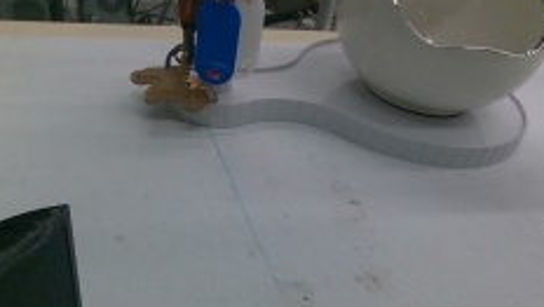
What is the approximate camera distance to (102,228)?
0.739ft

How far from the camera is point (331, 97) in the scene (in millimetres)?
339

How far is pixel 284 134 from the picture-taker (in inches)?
12.50

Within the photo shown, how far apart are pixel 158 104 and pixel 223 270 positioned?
14.5 centimetres

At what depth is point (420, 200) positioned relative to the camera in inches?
11.09

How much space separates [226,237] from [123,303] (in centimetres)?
5.7

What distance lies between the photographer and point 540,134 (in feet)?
1.232

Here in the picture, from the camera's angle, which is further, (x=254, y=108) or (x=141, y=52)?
(x=141, y=52)

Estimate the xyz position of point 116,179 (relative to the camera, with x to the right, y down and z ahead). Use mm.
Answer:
(-79, 13, 256)

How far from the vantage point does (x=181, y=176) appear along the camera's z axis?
0.871ft

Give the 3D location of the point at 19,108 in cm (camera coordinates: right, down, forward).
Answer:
(-14.6, -2.5, 29.5)

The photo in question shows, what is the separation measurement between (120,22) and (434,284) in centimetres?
158.0

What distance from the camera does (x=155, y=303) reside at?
0.196m

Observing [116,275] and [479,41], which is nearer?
[116,275]

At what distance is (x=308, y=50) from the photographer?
0.404 meters

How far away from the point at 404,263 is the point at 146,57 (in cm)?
24.1

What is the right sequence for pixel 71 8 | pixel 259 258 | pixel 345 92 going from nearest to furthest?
pixel 259 258 → pixel 345 92 → pixel 71 8

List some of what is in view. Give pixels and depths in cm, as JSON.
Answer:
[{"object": "cracked-egg white bowl", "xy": [446, 24], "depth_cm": 38.7}, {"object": "blue tag", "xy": [214, 33], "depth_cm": 28.3}]
